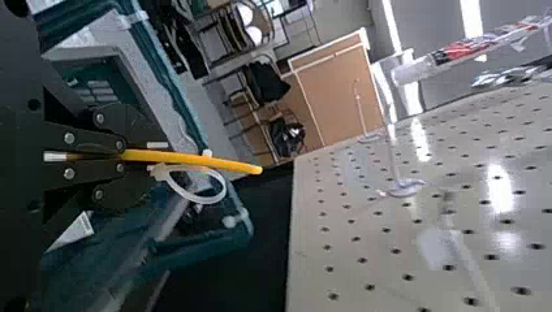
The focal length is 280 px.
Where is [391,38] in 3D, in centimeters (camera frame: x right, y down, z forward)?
(168.7, -177.7, 428.3)

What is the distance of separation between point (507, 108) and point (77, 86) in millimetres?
572

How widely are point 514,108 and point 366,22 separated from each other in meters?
4.507

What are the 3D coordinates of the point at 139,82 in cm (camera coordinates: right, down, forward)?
(-17.6, -9.1, 35.3)

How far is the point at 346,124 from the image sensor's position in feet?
11.903

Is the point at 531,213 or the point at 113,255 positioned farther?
the point at 113,255

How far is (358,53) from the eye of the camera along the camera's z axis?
3.492 meters

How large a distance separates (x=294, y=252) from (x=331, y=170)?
0.559ft

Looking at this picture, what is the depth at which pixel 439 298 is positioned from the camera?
0.627 ft

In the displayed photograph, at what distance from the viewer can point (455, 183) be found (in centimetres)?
29.2

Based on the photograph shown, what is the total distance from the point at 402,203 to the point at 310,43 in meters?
4.456

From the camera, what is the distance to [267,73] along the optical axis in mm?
3294

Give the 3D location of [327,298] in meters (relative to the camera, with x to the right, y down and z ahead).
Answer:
(0.038, 0.116, 0.226)

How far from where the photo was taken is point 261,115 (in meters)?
3.627

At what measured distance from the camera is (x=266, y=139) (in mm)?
3644

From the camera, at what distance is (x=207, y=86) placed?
11.238 feet

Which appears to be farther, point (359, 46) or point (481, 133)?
point (359, 46)

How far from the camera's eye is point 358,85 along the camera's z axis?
11.643ft

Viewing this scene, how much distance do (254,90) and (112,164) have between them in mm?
3298

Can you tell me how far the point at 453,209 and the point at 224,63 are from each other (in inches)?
144.13

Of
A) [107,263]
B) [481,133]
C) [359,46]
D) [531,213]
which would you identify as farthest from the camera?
[359,46]

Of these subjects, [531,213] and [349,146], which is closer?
[531,213]

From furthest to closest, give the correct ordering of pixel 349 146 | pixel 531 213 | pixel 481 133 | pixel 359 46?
pixel 359 46, pixel 349 146, pixel 481 133, pixel 531 213
